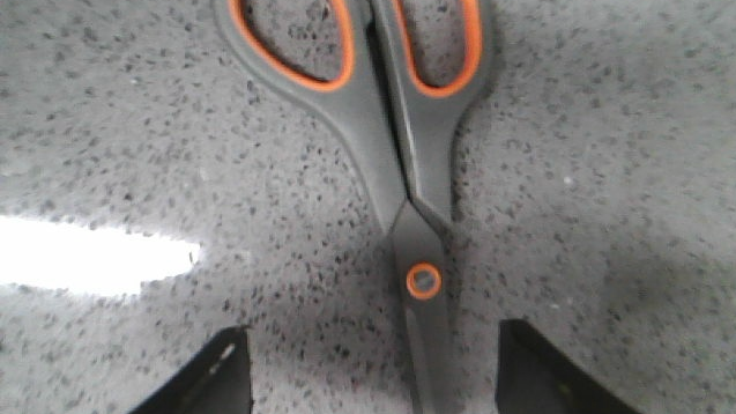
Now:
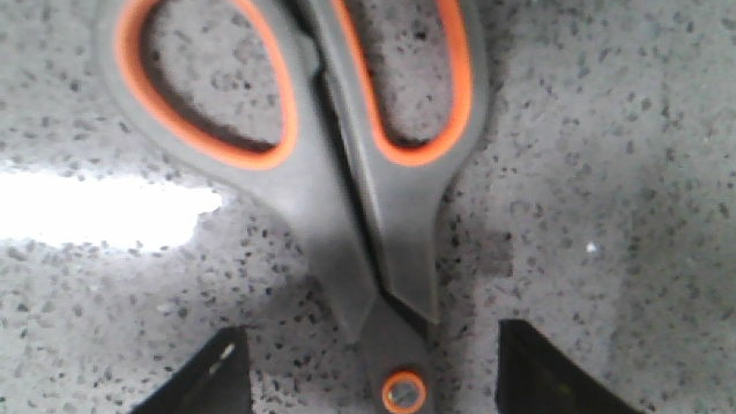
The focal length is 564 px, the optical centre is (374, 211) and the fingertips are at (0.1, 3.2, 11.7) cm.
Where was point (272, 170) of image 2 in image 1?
[331, 92]
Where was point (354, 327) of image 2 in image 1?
[387, 224]
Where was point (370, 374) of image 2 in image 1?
[397, 264]
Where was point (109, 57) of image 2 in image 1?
out of view
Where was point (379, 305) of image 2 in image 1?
[406, 208]
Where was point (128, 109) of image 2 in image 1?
[231, 39]
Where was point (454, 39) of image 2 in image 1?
[467, 5]
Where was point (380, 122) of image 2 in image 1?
[413, 62]
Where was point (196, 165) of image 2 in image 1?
[275, 85]
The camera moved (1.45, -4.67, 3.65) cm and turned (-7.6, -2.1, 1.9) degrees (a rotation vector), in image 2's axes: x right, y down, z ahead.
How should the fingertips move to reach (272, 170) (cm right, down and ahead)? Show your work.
Match in image 1: (331, 92)
Lens distortion: small
With the camera's turn undone = (331, 92) rotated by (7.6, 2.1, -1.9) degrees = (345, 13)
Shift in y = 13 - 170 = -157 px
Pixels from centre = 13 - 211 = -198 px
Depth = (focal length × move down - pixels from centre × move ahead) / shift = (564 × (-4.67) - (-198) × 3.65) / (-157) = (-2633.88 - (-722.7)) / (-157) = -1911.18 / (-157) = 12.2 cm
Right of the camera = (x - centre x) × depth / focal length = (272 - 374) × 12.2 / 564 = -2.2 cm
Down from the camera = (y - centre y) × depth / focal length = (170 - 211) × 12.2 / 564 = -0.9 cm
Offset = (right, down, depth) - fingertips = (-2.2, -0.9, 12.2) - (0.1, 3.2, 11.7) = (-2.3, -4.1, 0.5) cm
Would closing now pinch that exact spot? no
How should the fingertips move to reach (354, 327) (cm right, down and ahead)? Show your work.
Match in image 1: (387, 224)
Lens distortion: small
With the camera's turn undone = (387, 224) rotated by (7.6, 2.1, -1.9) degrees = (407, 148)
Shift in y = 148 - 327 = -179 px
Pixels from centre = 148 - 211 = -63 px
Depth = (focal length × move down - pixels from centre × move ahead) / shift = (564 × (-4.67) - (-63) × 3.65) / (-179) = (-2633.88 - (-229.95)) / (-179) = -2403.93 / (-179) = 13.4 cm
Right of the camera = (x - centre x) × depth / focal length = (354 - 374) × 13.4 / 564 = -0.5 cm
Down from the camera = (y - centre y) × depth / focal length = (327 - 211) × 13.4 / 564 = 2.8 cm
Offset = (right, down, depth) - fingertips = (-0.5, 2.8, 13.4) - (0.1, 3.2, 11.7) = (-0.6, -0.4, 1.7) cm
Would closing now pinch that exact spot? no
